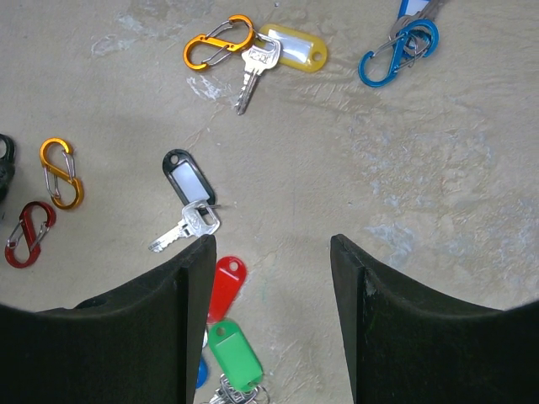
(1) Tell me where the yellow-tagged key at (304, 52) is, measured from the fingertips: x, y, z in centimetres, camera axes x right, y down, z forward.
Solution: 2.0, -11.5, 6.4
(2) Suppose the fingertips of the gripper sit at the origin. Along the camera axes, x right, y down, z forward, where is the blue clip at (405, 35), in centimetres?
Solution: 8.1, -12.0, 5.0
